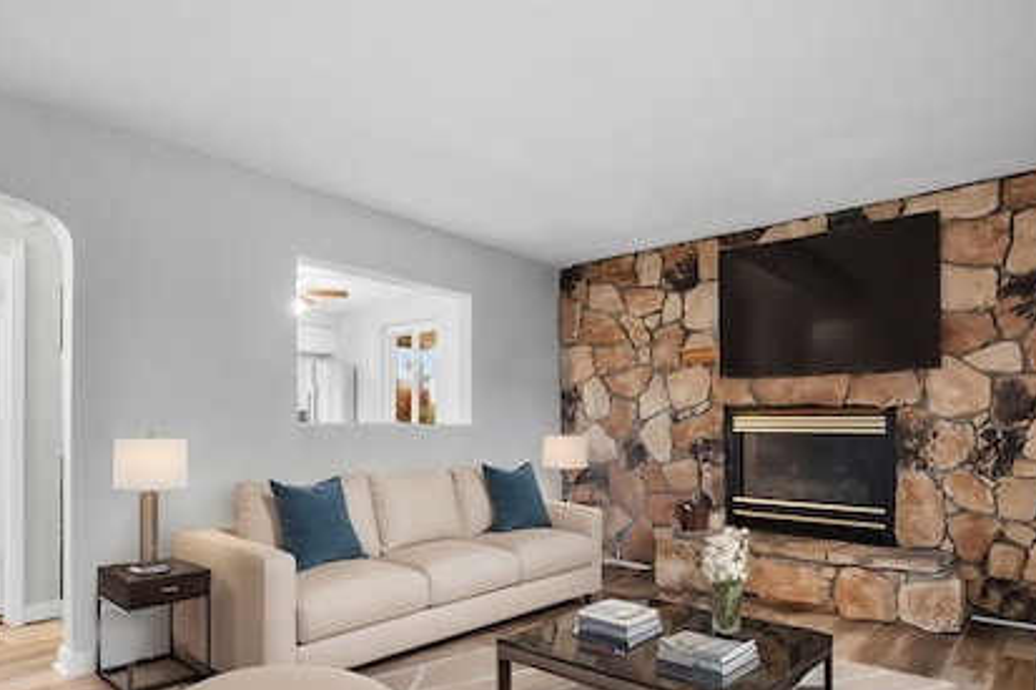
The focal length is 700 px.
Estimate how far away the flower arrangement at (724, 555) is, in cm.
255.5
